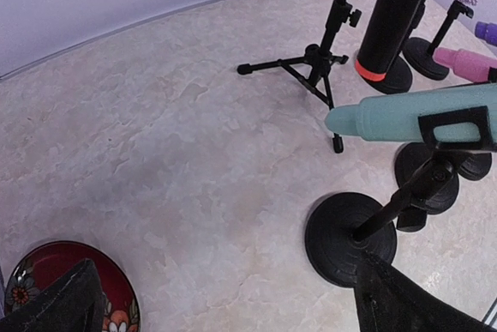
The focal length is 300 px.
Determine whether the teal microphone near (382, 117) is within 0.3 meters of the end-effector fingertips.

yes

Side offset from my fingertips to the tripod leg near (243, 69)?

29 millimeters to the right

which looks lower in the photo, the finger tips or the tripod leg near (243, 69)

the finger tips

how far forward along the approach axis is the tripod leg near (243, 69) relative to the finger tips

roughly 374 millimeters

